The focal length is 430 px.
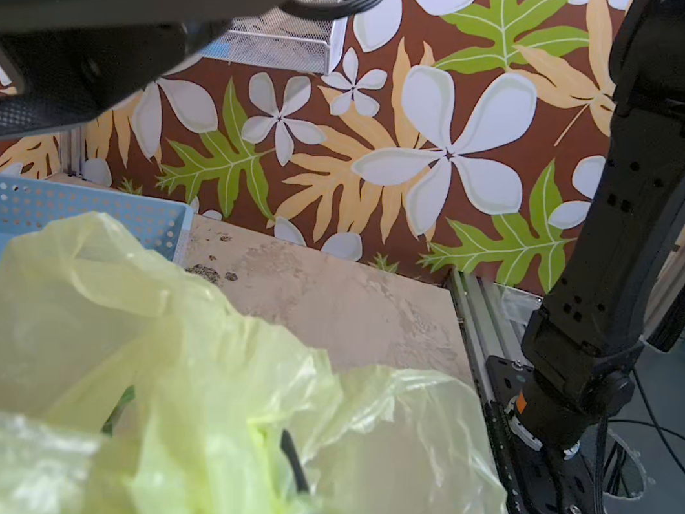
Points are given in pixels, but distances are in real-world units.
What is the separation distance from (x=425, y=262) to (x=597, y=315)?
1.309ft

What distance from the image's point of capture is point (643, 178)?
13.98 inches

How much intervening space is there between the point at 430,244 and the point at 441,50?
298 millimetres

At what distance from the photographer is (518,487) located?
18.63 inches

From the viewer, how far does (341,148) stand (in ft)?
2.367

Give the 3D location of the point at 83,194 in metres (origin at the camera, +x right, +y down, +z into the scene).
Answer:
(-0.347, -0.077, 0.527)

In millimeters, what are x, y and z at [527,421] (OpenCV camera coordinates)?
(185, 157, 515)

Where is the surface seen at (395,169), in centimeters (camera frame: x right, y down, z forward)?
(8.1, -13.6, 73.1)

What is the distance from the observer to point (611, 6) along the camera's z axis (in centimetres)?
60.1

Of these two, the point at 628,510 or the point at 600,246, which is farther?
the point at 628,510

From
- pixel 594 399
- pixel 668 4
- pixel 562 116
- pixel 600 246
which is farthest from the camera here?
pixel 562 116

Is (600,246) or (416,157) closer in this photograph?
(600,246)

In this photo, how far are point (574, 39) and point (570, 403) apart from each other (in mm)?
439

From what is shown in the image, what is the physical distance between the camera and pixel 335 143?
2.358 ft

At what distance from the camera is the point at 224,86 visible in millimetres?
687

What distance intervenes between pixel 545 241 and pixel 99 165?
807mm

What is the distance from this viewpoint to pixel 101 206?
0.540 m

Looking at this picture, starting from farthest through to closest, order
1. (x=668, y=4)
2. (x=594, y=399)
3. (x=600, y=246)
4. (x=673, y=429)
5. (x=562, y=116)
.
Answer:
(x=562, y=116) → (x=673, y=429) → (x=594, y=399) → (x=600, y=246) → (x=668, y=4)

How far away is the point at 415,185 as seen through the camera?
2.429ft

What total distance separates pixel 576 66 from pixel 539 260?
0.287m

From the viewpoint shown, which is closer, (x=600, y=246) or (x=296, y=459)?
(x=296, y=459)

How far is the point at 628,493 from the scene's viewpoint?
51.6 centimetres

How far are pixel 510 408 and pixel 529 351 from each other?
0.087m
